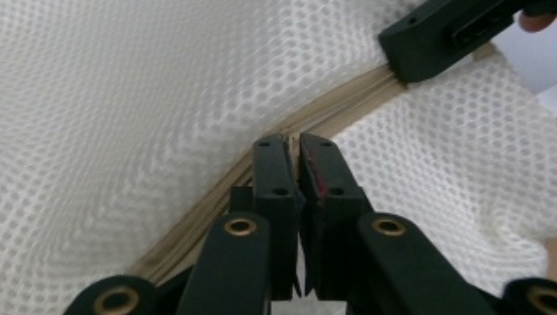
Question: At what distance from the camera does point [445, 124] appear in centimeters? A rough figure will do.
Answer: 15 cm

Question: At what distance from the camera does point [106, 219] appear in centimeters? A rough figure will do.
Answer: 10 cm

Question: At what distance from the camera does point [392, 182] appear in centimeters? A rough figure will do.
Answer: 12 cm

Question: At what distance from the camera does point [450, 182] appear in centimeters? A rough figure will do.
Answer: 15 cm

